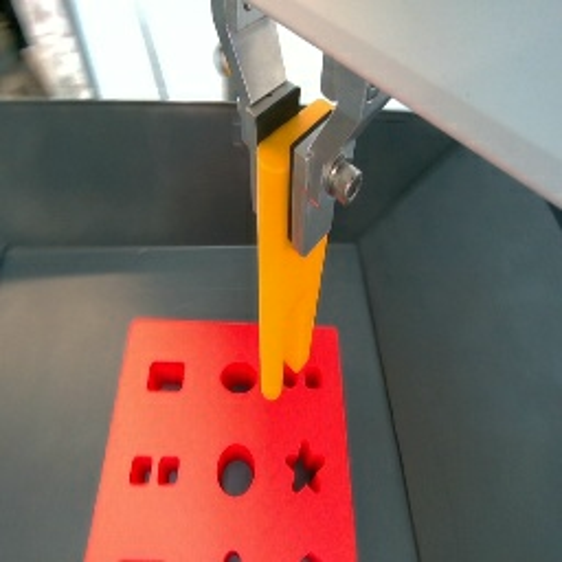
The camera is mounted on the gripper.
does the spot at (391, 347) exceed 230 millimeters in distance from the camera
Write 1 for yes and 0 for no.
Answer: 1
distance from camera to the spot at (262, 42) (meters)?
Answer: Roughly 0.120 meters
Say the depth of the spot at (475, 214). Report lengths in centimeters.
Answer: Roughly 38.8 centimeters
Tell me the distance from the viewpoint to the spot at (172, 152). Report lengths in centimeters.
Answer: Roughly 41.0 centimeters
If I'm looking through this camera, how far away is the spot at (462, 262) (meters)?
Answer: Roughly 0.385 meters
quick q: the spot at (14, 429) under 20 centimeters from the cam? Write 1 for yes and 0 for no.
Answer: 0
